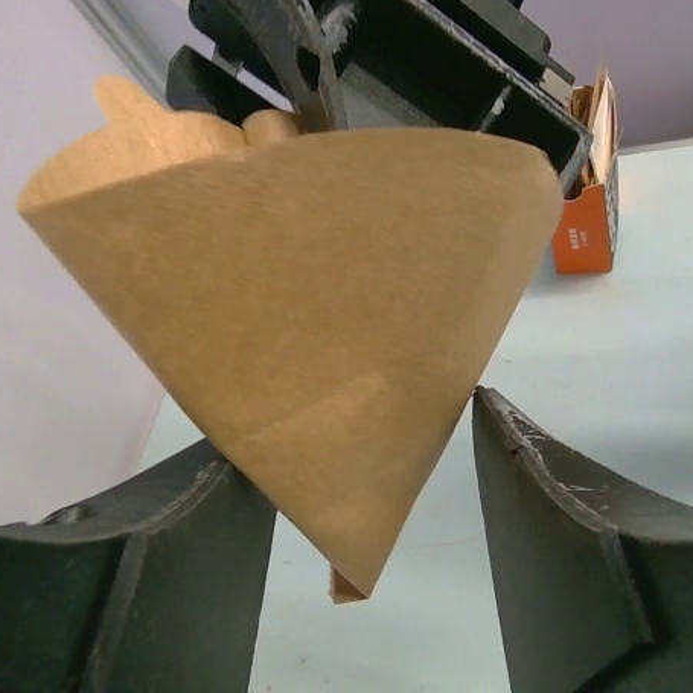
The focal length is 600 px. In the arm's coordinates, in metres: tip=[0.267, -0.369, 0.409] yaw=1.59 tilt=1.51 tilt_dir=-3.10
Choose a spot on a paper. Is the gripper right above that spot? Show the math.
Paper: pixel (317, 288)
Spot straight below the gripper: (378, 402)
Gap right in the image ~ 0.013 m (as if seen from straight overhead; perspective puts the point's pixel left of the landing spot)
Gap up in the image ~ -0.008 m (as if seen from straight overhead; perspective puts the point's pixel above the landing spot)
Image right, in the arm's axes = (cos(yaw), sin(yaw)) = (cos(1.59), sin(1.59)) = (-0.019, 1.000)
Image up, in the arm's axes = (-sin(yaw), cos(yaw)) = (-1.000, -0.019)
Move = gap right * image right + gap up * image up = 0.013 * (-0.019, 1.000) + (-0.008) * (-1.000, -0.019) = (0.008, 0.013) m
Target = tip + move = (0.267, -0.369) + (0.008, 0.013) = (0.275, -0.356) m
Length of the move = sqrt(0.008**2 + 0.013**2) = 0.015 m
Lined up (within 0.02 m)? 0.015 < 0.02, so yes
